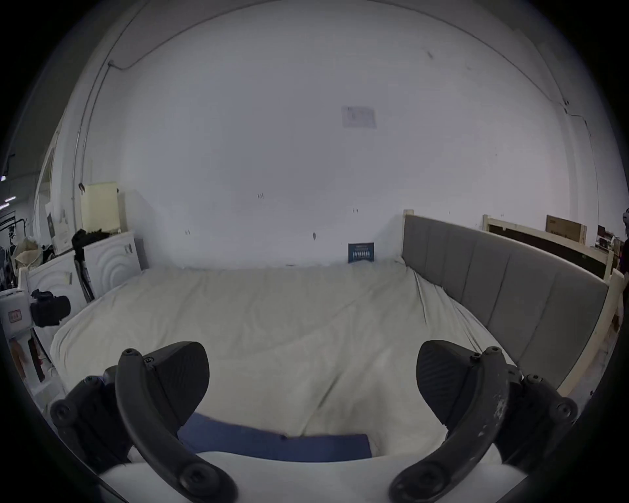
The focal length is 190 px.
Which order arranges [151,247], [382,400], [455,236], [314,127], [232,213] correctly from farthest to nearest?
[151,247] > [232,213] > [314,127] > [455,236] > [382,400]

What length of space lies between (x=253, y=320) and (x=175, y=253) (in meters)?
1.18

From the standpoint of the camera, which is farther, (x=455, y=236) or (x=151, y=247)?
(x=151, y=247)

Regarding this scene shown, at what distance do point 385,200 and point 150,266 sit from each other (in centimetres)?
208.7

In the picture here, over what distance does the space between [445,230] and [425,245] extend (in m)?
0.18

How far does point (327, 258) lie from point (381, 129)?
3.150 ft

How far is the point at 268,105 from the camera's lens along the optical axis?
0.98m

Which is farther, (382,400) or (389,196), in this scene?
(389,196)

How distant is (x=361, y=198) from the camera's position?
114.5cm

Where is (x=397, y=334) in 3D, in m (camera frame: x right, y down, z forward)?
(0.249, 0.247, 0.491)

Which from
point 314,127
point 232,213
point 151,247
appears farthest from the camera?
point 151,247

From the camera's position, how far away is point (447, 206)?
3.702ft

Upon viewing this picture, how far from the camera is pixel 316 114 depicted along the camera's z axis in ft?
3.28

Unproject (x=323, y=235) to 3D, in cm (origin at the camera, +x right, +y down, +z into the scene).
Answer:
(5.9, -10.6, 121.3)

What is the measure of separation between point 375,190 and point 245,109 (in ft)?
3.48

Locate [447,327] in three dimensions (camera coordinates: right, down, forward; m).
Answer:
(0.419, 0.240, 0.461)

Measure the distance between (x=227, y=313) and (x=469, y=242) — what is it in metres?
0.93

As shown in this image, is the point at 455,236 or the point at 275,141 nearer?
the point at 455,236

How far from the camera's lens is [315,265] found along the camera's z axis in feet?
4.14

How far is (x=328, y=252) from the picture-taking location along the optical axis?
1240 mm

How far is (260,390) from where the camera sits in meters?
0.34

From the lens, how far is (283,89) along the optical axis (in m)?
0.94

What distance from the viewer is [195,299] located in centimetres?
73.8
